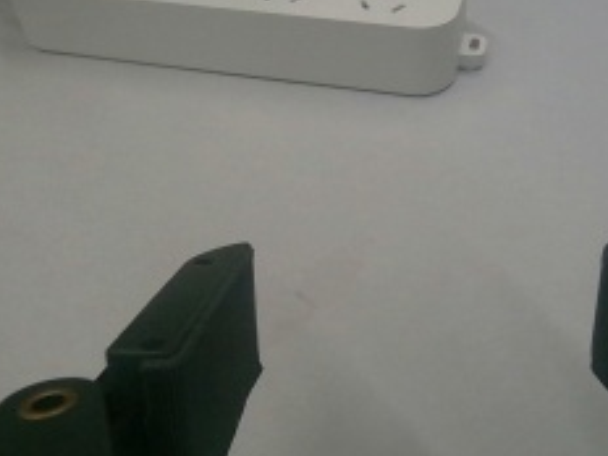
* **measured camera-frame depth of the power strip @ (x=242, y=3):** 23.7 centimeters
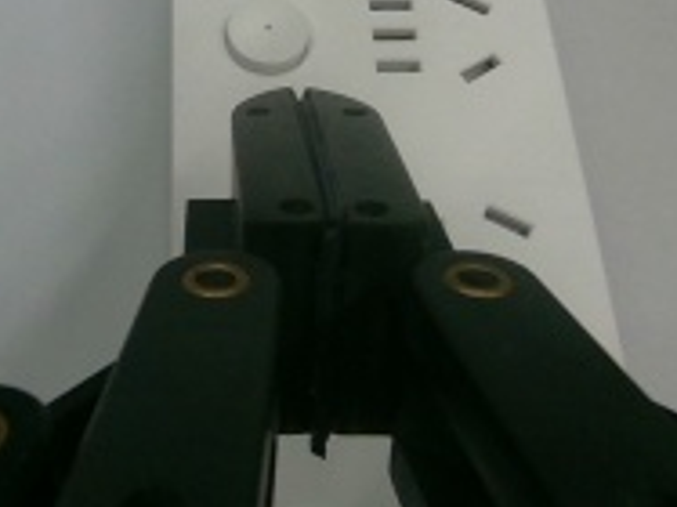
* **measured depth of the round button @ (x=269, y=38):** 13.5 centimeters
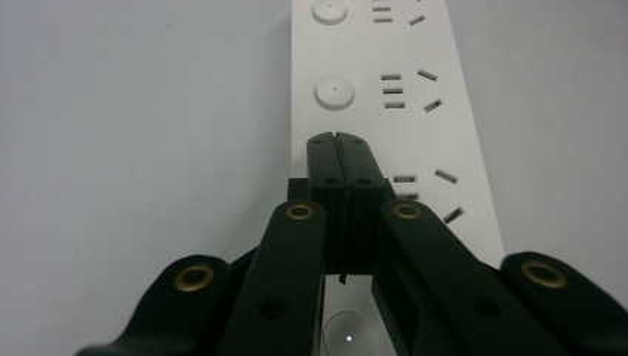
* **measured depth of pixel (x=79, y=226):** 13.8 centimeters
